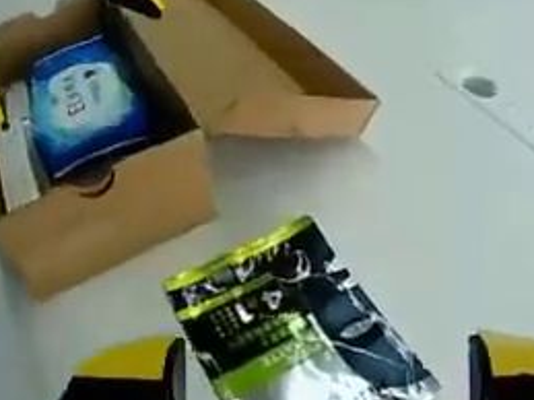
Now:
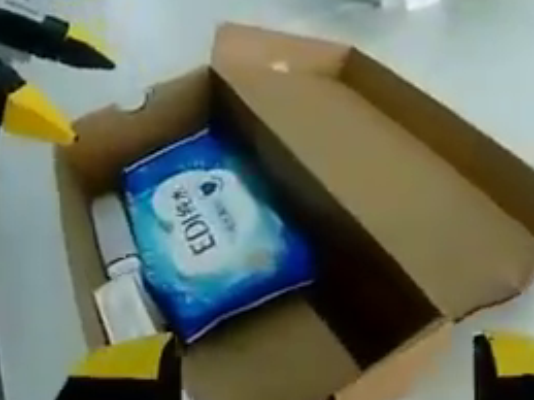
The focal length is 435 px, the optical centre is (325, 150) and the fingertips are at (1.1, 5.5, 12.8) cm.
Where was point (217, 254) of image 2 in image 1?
[84, 115]
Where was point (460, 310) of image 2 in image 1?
[216, 129]
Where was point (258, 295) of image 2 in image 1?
[107, 144]
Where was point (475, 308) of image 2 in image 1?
[232, 134]
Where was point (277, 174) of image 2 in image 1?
[138, 64]
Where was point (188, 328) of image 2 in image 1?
[57, 163]
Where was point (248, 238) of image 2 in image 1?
[108, 105]
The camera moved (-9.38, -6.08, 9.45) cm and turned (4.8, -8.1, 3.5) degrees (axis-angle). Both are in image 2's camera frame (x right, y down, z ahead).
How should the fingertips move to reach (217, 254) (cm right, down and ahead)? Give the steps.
Match in image 1: (84, 115)
Lens distortion: too large to triangulate
Depth ~ 28.5 cm
Right of the camera ~ -7.4 cm
Down from the camera ~ 7.1 cm
Offset = (right, down, depth) - fingertips = (-7.4, 7.1, 28.5) - (1.1, 5.5, 12.8) = (-8.5, 1.6, 15.7) cm
If I closed now, would that point be between the fingertips? no
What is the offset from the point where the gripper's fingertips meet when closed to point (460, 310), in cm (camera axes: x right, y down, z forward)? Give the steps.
Match in image 1: (216, 129)
Lens distortion: too large to triangulate
Depth ~ 18.3 cm
Right of the camera ~ 6.2 cm
Down from the camera ~ 7.3 cm
Offset = (right, down, depth) - fingertips = (6.2, 7.3, 18.3) - (1.1, 5.5, 12.8) = (5.1, 1.8, 5.5) cm
If I closed now, would that point be between the fingertips? no
